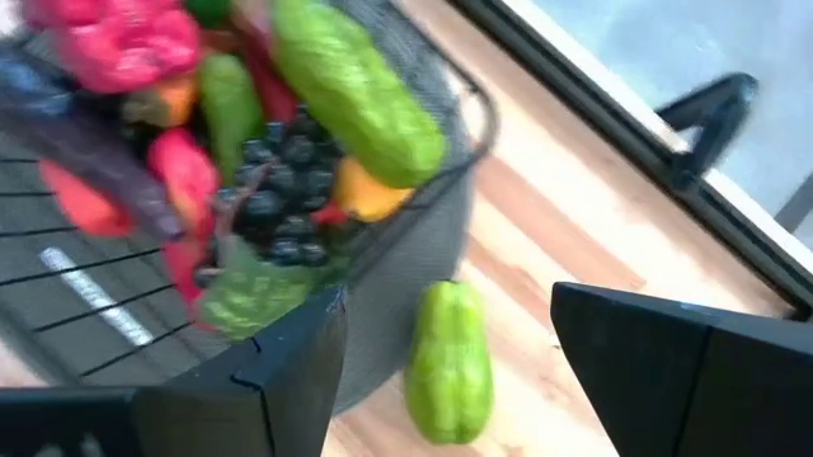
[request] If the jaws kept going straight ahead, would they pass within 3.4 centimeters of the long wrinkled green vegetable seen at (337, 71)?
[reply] No
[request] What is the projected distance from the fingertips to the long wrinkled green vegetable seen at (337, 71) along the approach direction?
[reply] 130 millimeters forward.
